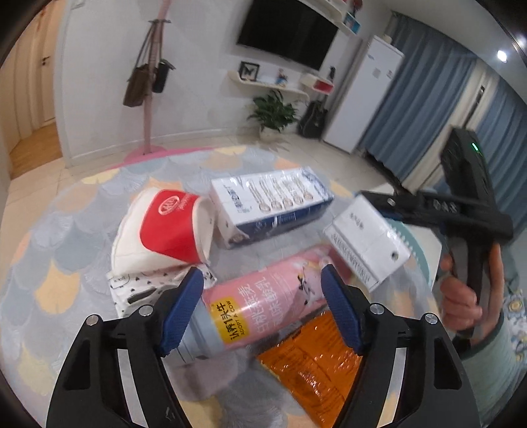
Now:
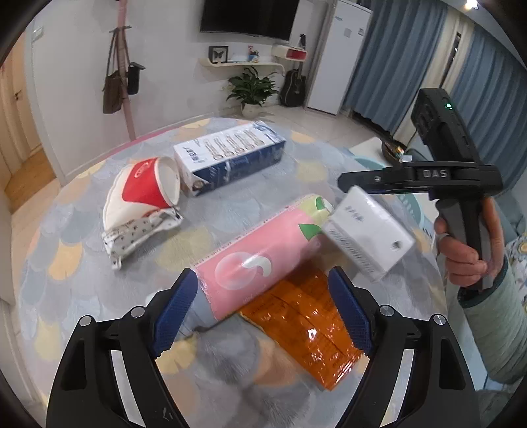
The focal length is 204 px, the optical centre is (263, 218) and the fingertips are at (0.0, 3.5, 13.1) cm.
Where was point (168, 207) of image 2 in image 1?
[199, 263]
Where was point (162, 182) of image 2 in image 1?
[199, 233]
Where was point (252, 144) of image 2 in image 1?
[301, 197]
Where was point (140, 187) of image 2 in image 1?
[166, 232]
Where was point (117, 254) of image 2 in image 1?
[126, 308]
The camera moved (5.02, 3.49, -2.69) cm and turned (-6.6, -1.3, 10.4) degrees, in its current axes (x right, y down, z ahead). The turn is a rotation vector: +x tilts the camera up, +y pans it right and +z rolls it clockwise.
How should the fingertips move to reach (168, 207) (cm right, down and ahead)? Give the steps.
Same point in image 1: (199, 263)
Lens distortion: too large to triangulate
Depth by eye ~ 17.0 cm
Right of the camera ~ -8.7 cm
Down from the camera ~ -1.0 cm
From the fingertips = (right, down, depth) - fingertips = (-8.7, -1.0, 17.0) - (0.0, 3.5, 13.1) = (-8.7, -4.5, 3.9) cm
Would the fingertips close on that exact spot? no
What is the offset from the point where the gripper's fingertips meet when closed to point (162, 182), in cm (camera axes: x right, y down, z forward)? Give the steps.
Same point in image 1: (199, 233)
Lens distortion: too large to triangulate
Depth by eye ~ 16.6 cm
Right of the camera ~ -9.1 cm
Down from the camera ~ -3.3 cm
From the fingertips = (right, down, depth) - fingertips = (-9.1, -3.3, 16.6) - (0.0, 3.5, 13.1) = (-9.1, -6.8, 3.5) cm
Would the fingertips close on that exact spot? no
